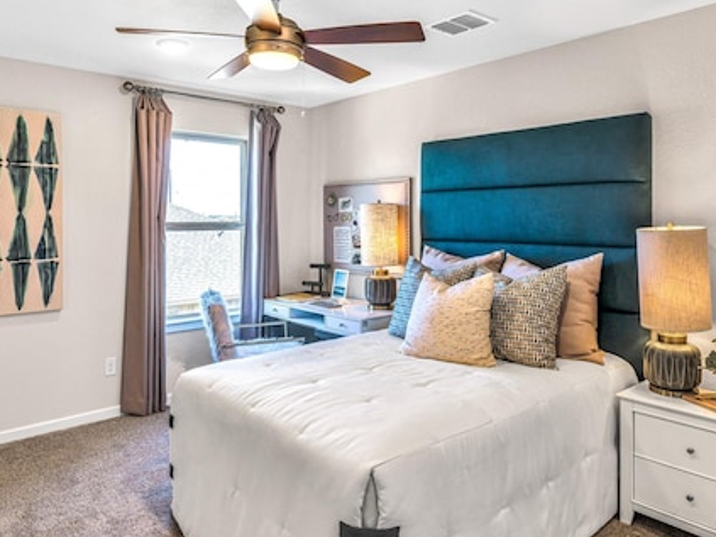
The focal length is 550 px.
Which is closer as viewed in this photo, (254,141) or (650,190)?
(650,190)

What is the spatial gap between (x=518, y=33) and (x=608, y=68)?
52 cm

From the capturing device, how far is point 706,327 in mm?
2530

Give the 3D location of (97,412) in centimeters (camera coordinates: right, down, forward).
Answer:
(-182, 100, 379)

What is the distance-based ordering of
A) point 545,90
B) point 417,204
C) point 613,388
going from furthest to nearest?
point 417,204 → point 545,90 → point 613,388

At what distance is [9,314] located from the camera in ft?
11.0

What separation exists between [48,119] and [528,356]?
3217mm

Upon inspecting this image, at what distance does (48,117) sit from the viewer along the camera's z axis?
3.40 metres

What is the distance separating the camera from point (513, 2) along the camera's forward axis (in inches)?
102

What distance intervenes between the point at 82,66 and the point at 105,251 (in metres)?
1.26

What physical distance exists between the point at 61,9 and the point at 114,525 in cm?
248

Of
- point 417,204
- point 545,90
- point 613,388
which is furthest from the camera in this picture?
point 417,204

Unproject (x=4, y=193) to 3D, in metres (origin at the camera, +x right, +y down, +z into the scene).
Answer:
(-2.22, -0.47, 3.28)

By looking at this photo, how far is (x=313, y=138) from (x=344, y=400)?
3.31 m

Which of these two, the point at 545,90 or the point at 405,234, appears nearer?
the point at 545,90

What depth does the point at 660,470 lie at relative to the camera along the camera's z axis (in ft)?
8.45

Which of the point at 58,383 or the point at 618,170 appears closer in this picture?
the point at 618,170

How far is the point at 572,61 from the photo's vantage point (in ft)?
10.3

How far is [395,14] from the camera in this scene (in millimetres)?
2706

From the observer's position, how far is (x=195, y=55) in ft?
10.7

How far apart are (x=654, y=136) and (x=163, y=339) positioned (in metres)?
3.33

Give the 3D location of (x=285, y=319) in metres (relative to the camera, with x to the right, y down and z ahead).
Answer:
(-0.58, 0.39, 4.35)

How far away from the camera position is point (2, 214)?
10.8ft
